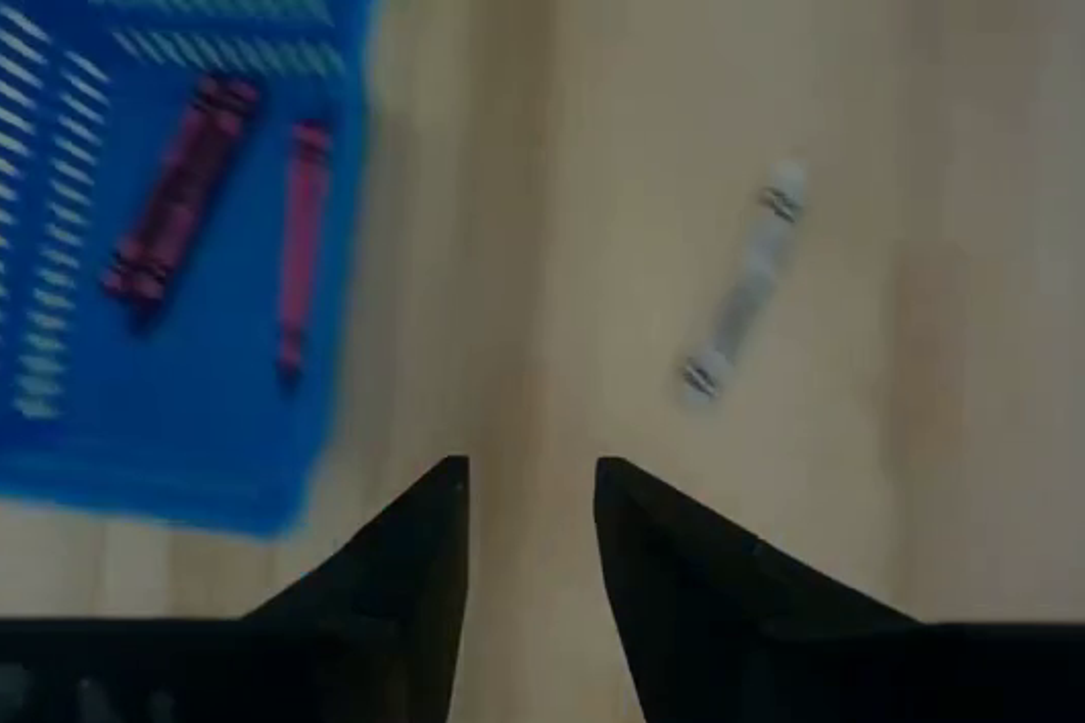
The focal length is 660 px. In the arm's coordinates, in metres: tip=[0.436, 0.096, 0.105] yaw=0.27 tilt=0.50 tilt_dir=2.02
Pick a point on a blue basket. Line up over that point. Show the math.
Blue basket: at (45, 407)
Spot straight below the gripper: (549, 478)
Gap right in the image ≈ -0.160 m
Gap up in the image ≈ 0.022 m
Image right, in the arm's axes = (cos(yaw), sin(yaw)) = (cos(0.27), sin(0.27)) = (0.964, 0.267)
Image up, in the arm's axes = (-sin(yaw), cos(yaw)) = (-0.267, 0.964)
Move = gap right × image right + gap up × image up = -0.160 × (0.964, 0.267) + 0.022 × (-0.267, 0.964) = (-0.160, -0.022) m
New position = tip + move = (0.436, 0.096) + (-0.160, -0.022) = (0.276, 0.074) m
Length of the move = √((-0.160)² + (-0.022)²) = 0.162 m
Lined up to begin with (within 0.02 m)? 0.162 ≥ 0.02, so no
